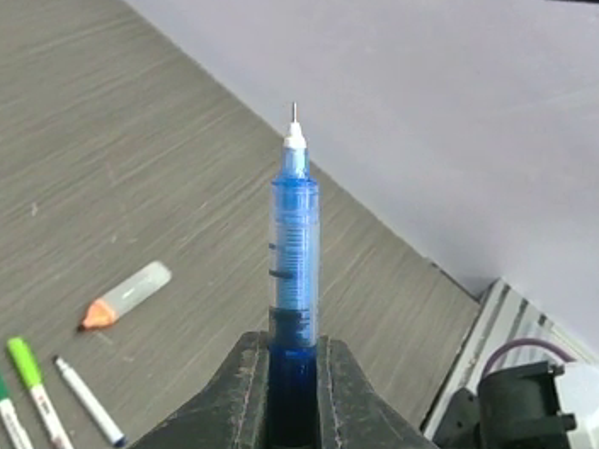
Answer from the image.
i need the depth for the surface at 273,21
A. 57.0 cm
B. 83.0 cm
B
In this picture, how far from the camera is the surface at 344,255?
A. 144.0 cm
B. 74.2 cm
B
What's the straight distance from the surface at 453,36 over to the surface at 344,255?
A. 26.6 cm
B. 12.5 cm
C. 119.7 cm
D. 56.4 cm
A
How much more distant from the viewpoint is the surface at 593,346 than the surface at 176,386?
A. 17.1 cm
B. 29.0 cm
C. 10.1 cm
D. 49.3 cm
B
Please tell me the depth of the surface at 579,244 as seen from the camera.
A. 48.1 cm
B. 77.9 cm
B
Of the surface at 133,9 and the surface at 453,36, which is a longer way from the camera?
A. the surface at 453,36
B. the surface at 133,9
B
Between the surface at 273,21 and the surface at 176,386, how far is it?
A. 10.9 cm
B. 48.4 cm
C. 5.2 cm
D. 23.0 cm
B
